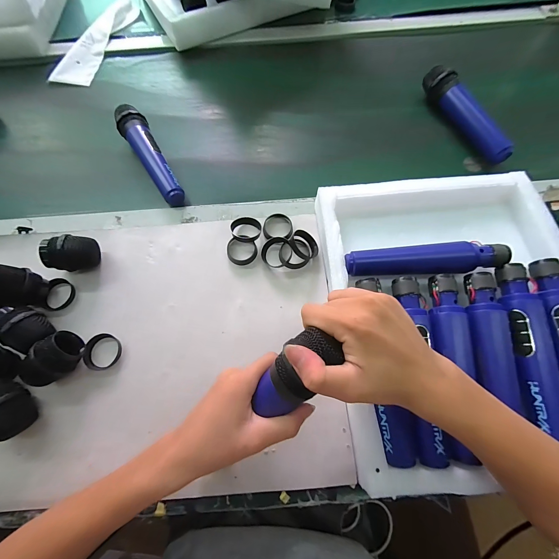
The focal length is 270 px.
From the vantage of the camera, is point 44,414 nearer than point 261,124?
Yes

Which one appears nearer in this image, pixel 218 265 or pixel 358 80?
pixel 218 265

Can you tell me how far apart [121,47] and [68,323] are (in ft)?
2.00

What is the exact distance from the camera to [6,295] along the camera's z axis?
0.32m

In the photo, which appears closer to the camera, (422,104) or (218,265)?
(218,265)

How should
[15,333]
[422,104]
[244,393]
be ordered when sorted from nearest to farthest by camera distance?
1. [244,393]
2. [15,333]
3. [422,104]

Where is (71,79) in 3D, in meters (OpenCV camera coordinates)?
(-0.408, -0.390, 0.519)

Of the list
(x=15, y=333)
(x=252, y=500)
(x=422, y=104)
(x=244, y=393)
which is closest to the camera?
(x=244, y=393)

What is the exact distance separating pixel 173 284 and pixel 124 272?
73 mm

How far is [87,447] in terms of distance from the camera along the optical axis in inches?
11.90

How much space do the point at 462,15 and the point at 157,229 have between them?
31.29 inches

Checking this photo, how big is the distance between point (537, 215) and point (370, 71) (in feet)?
1.33

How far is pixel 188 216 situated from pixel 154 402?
0.859ft

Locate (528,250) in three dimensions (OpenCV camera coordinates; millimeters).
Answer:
(320, -36, 357)

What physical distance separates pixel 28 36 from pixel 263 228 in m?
0.63

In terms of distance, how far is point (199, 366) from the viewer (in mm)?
331

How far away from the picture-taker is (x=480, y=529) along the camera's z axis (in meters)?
0.42

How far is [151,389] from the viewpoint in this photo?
0.32 meters

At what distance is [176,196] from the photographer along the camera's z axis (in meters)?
0.41

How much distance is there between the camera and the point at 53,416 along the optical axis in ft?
1.02

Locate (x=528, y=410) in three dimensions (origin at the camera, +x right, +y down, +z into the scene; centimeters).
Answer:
(25.2, 13.4, 27.7)

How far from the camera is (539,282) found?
0.33 m

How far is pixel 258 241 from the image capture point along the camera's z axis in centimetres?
38.6
